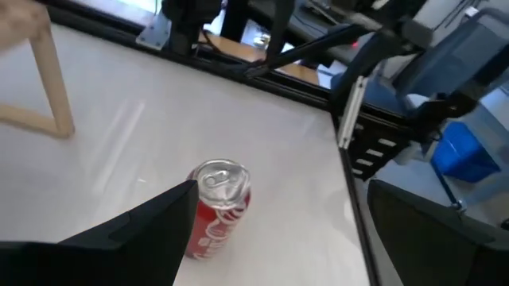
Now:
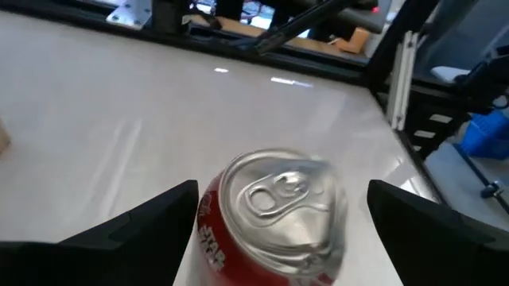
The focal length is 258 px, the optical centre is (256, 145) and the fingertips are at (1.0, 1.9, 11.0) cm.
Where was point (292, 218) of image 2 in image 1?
[220, 188]
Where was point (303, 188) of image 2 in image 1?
[227, 178]
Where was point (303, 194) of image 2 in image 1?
[227, 180]
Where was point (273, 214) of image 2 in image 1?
[213, 186]
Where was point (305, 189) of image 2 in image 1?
[228, 178]
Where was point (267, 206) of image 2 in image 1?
[212, 183]
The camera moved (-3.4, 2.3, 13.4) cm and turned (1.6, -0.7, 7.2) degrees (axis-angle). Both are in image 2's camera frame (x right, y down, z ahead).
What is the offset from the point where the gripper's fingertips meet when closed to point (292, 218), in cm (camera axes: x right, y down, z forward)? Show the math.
In image 1: (220, 188)
Lens distortion: small
With the camera's turn undone = (220, 188) rotated by (-1.6, 0.7, -7.2) degrees = (229, 199)
Parallax in x = 229 - 292 = -63 px
Pixels from centre = 229 - 256 = -27 px
Depth = (focal length × move right - pixels from centre × move ahead) / parallax = (258 × (-3.4) - (-27) × 13.4) / (-63) = (-877.2 - (-361.8)) / (-63) = -515.4 / (-63) = 8.2 cm
Right of the camera = (x - centre x) × depth / focal length = (292 - 256) × 8.2 / 258 = 1.1 cm
Down from the camera = (y - centre y) × depth / focal length = (218 - 145) × 8.2 / 258 = 2.3 cm
From the fingertips = (right, down, depth) - fingertips = (1.1, 2.3, 8.2) - (1.0, 1.9, 11.0) = (0.1, 0.4, -2.8) cm
Would closing now pinch that exact spot? maybe
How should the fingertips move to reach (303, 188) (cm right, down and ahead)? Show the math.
In image 1: (227, 178)
Lens distortion: small
With the camera's turn undone = (227, 178) rotated by (-1.6, 0.7, -7.2) degrees = (235, 188)
Parallax in x = 235 - 303 = -68 px
Pixels from centre = 235 - 256 = -21 px
Depth = (focal length × move right - pixels from centre × move ahead) / parallax = (258 × (-3.4) - (-21) × 13.4) / (-68) = (-877.2 - (-281.4)) / (-68) = -595.8 / (-68) = 8.8 cm
Right of the camera = (x - centre x) × depth / focal length = (303 - 256) × 8.8 / 258 = 1.6 cm
Down from the camera = (y - centre y) × depth / focal length = (188 - 145) × 8.8 / 258 = 1.5 cm
From the fingertips = (right, down, depth) - fingertips = (1.6, 1.5, 8.8) - (1.0, 1.9, 11.0) = (0.6, -0.4, -2.2) cm
Would closing now pinch that exact spot? maybe
